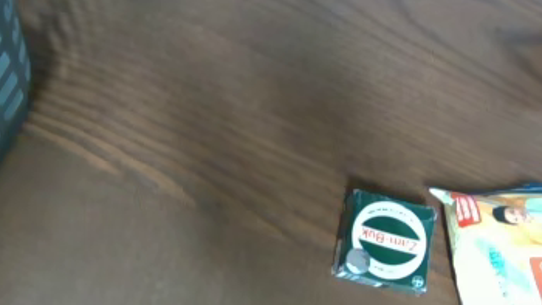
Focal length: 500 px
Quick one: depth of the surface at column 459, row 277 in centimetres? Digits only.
37
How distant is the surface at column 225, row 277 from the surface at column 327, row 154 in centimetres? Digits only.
13
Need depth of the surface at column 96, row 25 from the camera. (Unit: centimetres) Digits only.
41
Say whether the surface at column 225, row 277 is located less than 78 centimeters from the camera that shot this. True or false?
true
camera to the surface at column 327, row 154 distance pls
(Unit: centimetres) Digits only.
41
